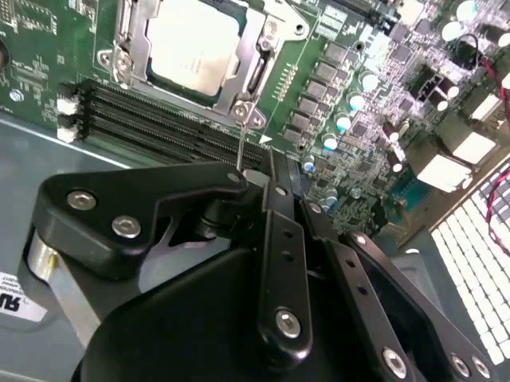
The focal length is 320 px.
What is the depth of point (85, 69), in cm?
18.4
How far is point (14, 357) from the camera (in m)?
0.119
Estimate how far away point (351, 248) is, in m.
0.101
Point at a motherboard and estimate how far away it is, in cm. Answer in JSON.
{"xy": [356, 87], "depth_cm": 17.4}
